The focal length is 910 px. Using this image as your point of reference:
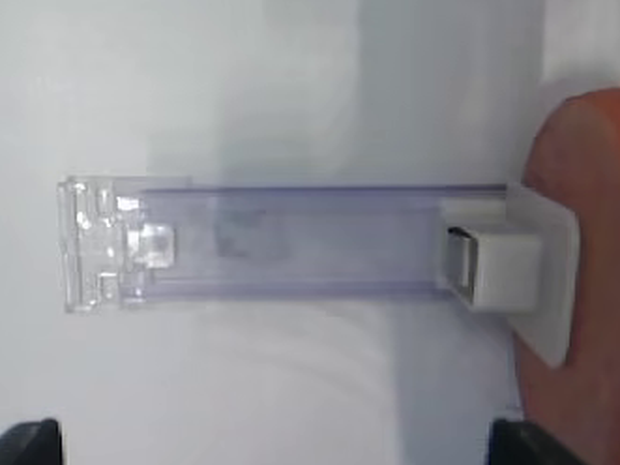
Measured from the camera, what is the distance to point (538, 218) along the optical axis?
23.0cm

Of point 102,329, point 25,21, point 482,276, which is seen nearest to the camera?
point 482,276

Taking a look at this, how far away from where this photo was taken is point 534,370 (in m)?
0.238

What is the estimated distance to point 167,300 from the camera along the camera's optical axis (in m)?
0.268

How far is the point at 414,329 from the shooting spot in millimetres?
276

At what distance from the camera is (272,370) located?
27.6 centimetres

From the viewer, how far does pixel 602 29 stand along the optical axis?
259 millimetres

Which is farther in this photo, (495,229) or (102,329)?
(102,329)

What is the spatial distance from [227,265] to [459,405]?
8.4 cm

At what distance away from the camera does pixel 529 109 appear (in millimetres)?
263

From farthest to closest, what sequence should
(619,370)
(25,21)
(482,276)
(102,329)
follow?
1. (102,329)
2. (25,21)
3. (482,276)
4. (619,370)

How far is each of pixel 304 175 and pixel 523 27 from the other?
0.073m

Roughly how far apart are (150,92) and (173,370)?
0.083m

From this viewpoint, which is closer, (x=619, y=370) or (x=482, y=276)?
(x=619, y=370)

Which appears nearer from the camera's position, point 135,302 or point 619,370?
point 619,370

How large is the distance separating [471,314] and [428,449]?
0.045m

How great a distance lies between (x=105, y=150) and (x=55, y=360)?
6.5 cm

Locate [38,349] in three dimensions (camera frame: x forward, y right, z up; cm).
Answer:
(26.9, -8.1, -3.5)

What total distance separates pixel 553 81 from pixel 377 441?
0.119 m

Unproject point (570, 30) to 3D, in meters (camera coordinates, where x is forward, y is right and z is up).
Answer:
(0.259, 0.072, 0.056)

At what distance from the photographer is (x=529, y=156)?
24.7 cm

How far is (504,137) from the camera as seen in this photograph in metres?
0.264

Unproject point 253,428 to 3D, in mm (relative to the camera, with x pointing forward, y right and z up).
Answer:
(280, -17, -60)
